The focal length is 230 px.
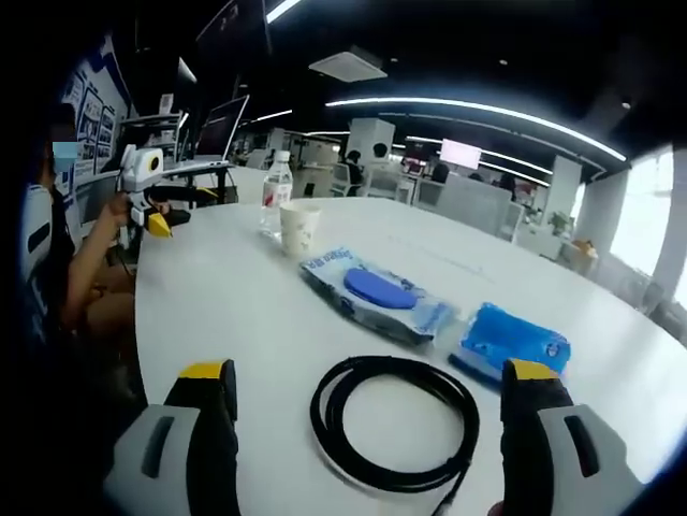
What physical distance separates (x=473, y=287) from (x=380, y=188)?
2972 millimetres

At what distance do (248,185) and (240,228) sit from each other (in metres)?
1.711

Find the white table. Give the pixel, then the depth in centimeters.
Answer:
(247, 312), 23.7 centimeters

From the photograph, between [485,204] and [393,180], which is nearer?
[485,204]

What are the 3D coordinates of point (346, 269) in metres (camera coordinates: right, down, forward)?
(-0.030, 0.010, 0.361)

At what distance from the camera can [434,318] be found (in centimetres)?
26.3

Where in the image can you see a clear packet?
(371, 294)

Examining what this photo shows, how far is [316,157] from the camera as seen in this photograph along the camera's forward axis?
16.563 feet

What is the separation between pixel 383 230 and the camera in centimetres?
63.4

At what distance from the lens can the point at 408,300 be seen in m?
0.300

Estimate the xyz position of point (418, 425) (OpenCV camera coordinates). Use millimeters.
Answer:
(43, 132, 148)

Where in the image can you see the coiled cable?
[395, 421]

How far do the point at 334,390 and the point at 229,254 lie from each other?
309 mm

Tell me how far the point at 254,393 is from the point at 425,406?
5.70 inches

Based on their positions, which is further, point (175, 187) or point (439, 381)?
point (175, 187)

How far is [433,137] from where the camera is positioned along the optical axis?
4.543m

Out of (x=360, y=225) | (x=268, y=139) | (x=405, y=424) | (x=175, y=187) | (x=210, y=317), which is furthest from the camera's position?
(x=268, y=139)

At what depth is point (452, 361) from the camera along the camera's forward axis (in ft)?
0.722

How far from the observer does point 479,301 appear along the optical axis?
0.353m

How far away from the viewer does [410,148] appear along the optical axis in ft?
11.820
